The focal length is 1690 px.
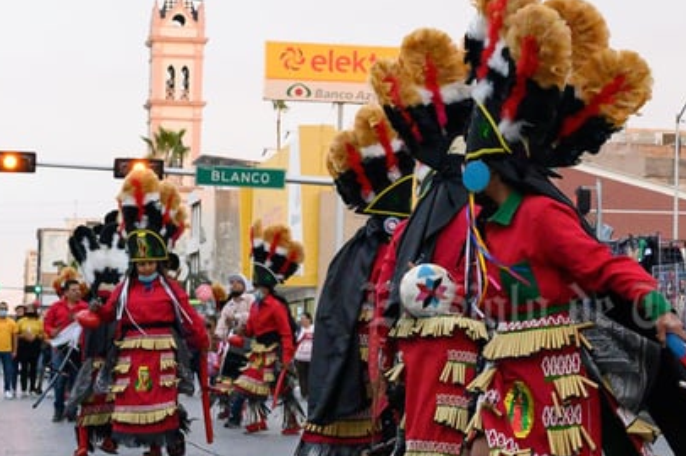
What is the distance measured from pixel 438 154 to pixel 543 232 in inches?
60.6

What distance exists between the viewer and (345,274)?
10222 millimetres

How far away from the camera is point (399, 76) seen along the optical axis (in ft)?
25.1

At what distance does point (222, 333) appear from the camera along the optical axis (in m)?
23.9

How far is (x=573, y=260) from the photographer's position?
6074 mm

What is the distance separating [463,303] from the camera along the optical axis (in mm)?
6790

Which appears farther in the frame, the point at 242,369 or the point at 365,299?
the point at 242,369

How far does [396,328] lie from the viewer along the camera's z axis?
711 cm

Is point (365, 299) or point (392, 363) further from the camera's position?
point (365, 299)

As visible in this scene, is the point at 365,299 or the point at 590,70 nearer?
the point at 590,70

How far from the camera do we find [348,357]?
397 inches

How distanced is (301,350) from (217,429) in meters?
1.39

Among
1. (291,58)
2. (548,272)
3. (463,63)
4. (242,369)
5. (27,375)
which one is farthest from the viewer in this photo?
(291,58)

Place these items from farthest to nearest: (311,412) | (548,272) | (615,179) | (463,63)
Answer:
(615,179) > (311,412) > (463,63) > (548,272)

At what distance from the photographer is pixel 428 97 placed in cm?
753

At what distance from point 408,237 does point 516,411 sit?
1577 mm

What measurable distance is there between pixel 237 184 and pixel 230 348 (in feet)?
45.9

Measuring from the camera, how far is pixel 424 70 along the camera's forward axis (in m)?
7.53

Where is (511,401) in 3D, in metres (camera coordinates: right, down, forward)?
(0.60, 0.62, 6.05)

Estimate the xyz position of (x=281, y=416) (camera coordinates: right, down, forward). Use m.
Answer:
(-0.88, 2.71, 24.53)

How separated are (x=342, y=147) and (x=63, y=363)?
10.4 m

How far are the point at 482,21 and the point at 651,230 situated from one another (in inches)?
2055

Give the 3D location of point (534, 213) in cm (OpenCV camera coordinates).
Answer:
(71, -5, 628)
